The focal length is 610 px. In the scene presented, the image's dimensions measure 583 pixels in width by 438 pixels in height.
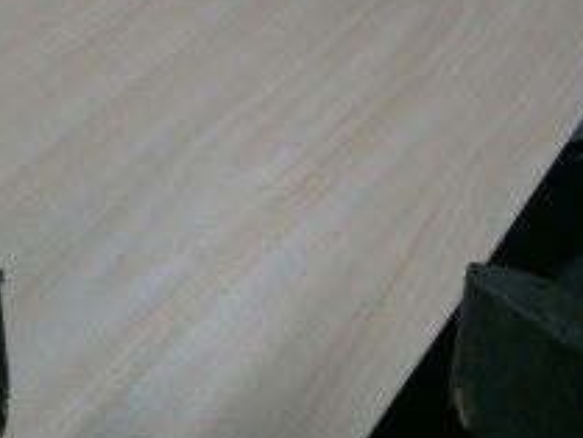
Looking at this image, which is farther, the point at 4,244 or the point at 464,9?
the point at 464,9

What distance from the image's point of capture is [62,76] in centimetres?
17.7

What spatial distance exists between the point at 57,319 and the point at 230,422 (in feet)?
0.150

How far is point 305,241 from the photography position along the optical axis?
0.519 feet

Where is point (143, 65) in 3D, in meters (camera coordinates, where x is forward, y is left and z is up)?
(0.186, 0.046, 0.048)

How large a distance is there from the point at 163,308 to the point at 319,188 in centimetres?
5.6

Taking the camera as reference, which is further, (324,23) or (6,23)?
(324,23)

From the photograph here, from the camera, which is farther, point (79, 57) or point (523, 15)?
point (523, 15)

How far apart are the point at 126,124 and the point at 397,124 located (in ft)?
0.262

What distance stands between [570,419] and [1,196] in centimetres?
13.3

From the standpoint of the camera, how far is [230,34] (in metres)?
0.201

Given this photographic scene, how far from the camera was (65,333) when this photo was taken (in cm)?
13.0

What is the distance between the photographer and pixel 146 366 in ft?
0.427

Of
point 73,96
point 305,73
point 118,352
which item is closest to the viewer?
point 118,352

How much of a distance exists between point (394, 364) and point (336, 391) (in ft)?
0.053

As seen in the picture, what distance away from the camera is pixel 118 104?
17.4 cm

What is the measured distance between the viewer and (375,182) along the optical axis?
0.571 ft

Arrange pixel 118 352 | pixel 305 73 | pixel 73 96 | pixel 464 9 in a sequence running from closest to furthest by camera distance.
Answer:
1. pixel 118 352
2. pixel 73 96
3. pixel 305 73
4. pixel 464 9

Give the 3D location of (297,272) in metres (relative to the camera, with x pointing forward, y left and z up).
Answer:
(0.152, -0.001, -0.013)

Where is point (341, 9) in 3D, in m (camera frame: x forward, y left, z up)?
(0.218, -0.016, 0.071)

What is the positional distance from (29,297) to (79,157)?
4.4 cm

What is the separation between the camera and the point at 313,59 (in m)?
0.200

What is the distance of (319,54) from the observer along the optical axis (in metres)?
0.202
